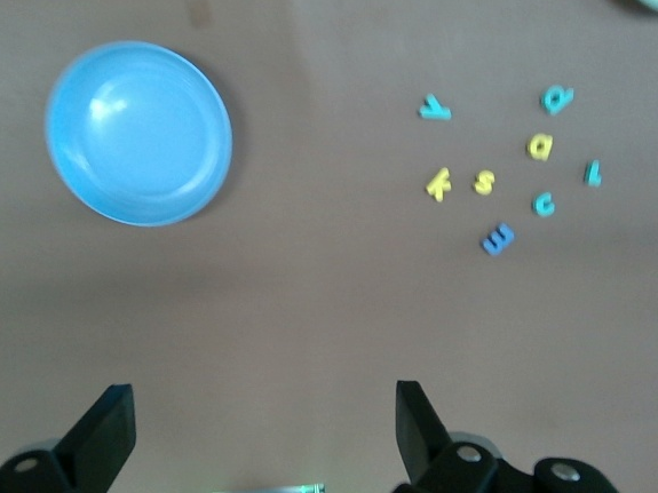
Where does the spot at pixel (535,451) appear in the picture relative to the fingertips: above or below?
In the picture, the spot at pixel (535,451) is below the fingertips.
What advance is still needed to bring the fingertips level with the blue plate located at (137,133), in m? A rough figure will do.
0.35 m more.
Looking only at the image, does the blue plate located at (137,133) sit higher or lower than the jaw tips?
In the image, the blue plate located at (137,133) appears higher than the jaw tips.
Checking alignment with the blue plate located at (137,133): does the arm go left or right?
Going by the photo, left.
